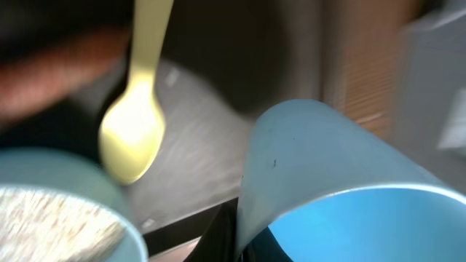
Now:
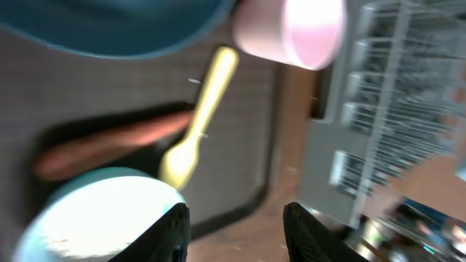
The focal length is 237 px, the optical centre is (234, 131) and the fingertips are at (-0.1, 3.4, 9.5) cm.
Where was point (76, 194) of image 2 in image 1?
out of view
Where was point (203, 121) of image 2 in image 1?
[157, 44]
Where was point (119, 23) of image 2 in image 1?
out of view
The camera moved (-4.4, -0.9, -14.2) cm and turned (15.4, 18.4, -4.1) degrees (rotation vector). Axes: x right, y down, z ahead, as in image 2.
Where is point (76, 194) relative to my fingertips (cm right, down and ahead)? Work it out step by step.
In image 1: out of view, so can't triangulate
Depth ≈ 16.5 cm
Right of the camera ≈ -11.2 cm
Down from the camera ≈ 4.5 cm
Offset = (right, down, depth) − fingertips = (-11.2, 4.5, 16.5) − (-0.1, 3.4, 9.5) = (-11.1, 1.1, 7.0) cm
If I closed now, would that point be between the fingertips? no
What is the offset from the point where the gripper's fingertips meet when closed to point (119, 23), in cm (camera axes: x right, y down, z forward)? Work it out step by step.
In image 1: out of view, so can't triangulate
Depth ≈ 18.0 cm
Right of the camera = (x − centre x) × depth / focal length = (119 − 234) × 18.0 / 237 = -8.7 cm
Down from the camera = (y − centre y) × depth / focal length = (23 − 131) × 18.0 / 237 = -8.2 cm
Offset = (right, down, depth) − fingertips = (-8.7, -8.2, 18.0) − (-0.1, 3.4, 9.5) = (-8.6, -11.6, 8.5) cm
If I closed now, would that point be between the fingertips? no
